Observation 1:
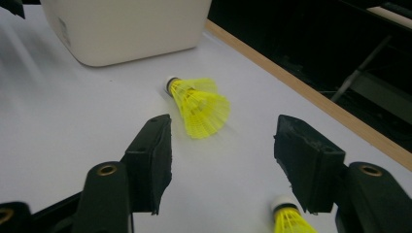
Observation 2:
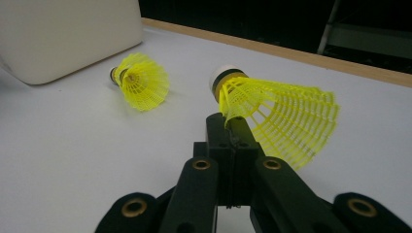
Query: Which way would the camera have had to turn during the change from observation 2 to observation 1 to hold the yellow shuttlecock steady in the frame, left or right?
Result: Right
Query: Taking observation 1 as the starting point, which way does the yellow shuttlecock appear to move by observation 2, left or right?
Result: Left
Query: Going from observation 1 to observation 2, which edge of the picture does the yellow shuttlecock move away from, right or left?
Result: Right
